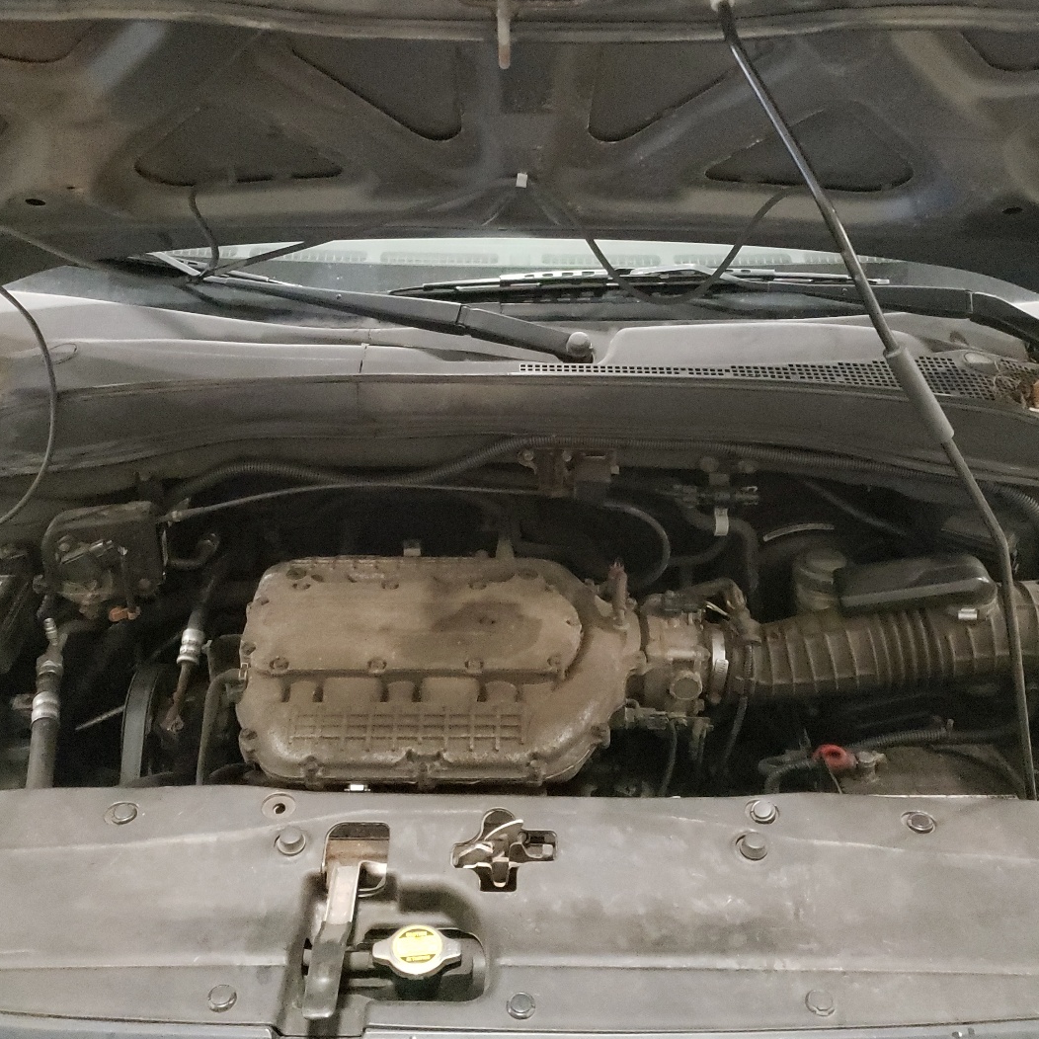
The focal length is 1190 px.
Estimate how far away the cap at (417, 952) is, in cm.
83.6
